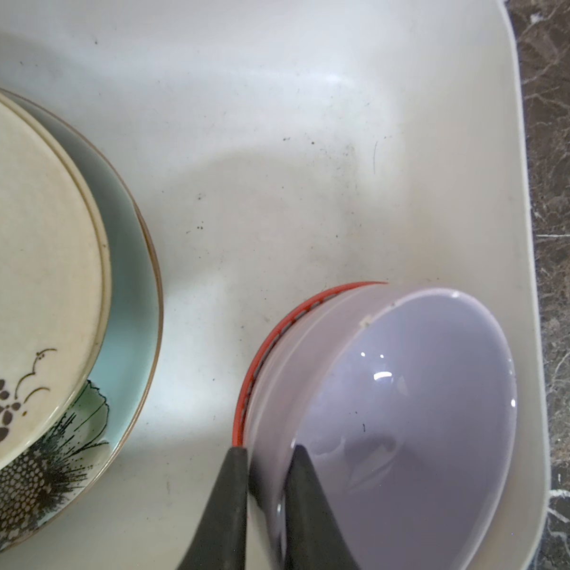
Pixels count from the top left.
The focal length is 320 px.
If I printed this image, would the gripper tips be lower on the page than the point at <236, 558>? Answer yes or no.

no

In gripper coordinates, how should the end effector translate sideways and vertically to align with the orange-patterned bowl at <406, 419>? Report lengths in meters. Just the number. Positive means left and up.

[-0.065, -0.027]

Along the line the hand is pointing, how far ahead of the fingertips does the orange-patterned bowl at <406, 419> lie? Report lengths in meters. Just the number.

0.041

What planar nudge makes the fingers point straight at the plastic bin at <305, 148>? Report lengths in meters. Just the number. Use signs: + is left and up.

[-0.027, 0.070]

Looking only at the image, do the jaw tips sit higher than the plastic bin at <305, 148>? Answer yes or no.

no

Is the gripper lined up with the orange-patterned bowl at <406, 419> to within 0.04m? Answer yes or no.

no

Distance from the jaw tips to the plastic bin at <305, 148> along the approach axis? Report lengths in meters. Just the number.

0.144

